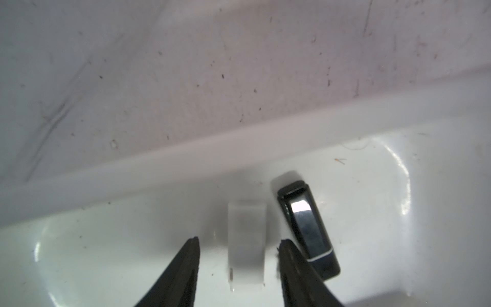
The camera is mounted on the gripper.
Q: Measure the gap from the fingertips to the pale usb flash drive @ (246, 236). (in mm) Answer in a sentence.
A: Distance from the claw tips to the pale usb flash drive @ (246, 236) is estimated at 6 mm.
